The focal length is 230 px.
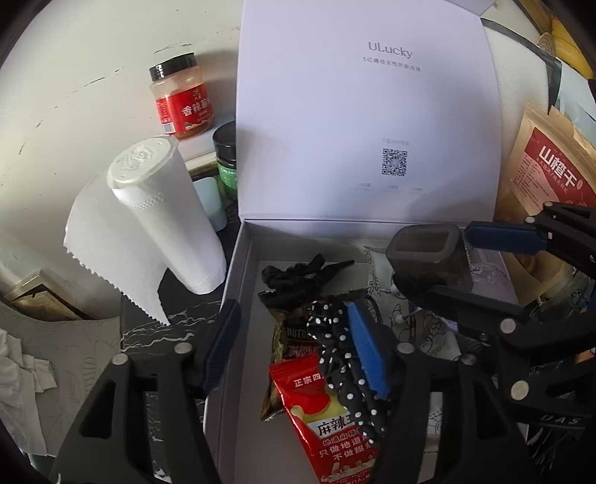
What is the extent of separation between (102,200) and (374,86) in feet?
0.63

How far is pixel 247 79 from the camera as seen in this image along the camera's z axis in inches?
5.28

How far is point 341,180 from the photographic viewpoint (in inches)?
6.34

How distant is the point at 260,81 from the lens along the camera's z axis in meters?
0.13

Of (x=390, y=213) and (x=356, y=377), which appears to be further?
(x=390, y=213)

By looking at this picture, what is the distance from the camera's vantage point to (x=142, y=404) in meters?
0.05

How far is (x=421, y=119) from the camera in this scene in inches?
5.26

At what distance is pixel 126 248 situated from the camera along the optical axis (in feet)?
0.39

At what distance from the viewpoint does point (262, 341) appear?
0.17 m

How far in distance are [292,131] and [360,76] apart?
0.07m

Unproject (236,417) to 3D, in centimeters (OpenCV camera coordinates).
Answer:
(-4.3, 12.8, 12.6)

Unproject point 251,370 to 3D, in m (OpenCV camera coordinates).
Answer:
(-0.033, 0.098, 0.151)

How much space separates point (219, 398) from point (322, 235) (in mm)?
145

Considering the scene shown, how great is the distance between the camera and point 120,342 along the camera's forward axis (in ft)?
0.53

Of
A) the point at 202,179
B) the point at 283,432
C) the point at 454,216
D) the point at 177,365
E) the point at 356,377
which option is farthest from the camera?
the point at 202,179

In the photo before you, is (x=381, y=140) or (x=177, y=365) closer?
(x=177, y=365)

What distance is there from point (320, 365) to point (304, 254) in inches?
4.18
